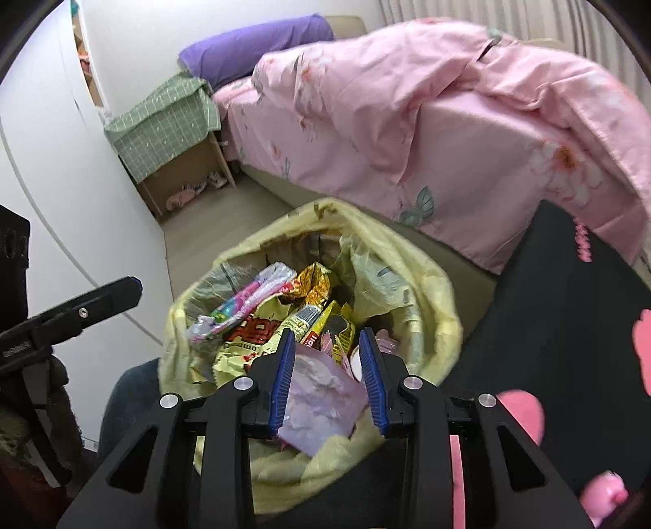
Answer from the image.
the spot at column 146, row 99 depth estimate ... 1.050 m
the spot at column 365, row 343 distance from lens ... 0.110 m
lens-to-spot at column 119, row 358 distance ... 0.382 m
deeper object, the spot at column 161, row 178 vs the spot at column 385, row 228 ... the spot at column 161, row 178
the spot at column 262, row 336 ↔ the spot at column 161, row 178 distance ... 1.730 m
the spot at column 262, row 336 distance from lens ... 0.194 m
measured depth of the spot at column 290, row 403 ... 0.165 m
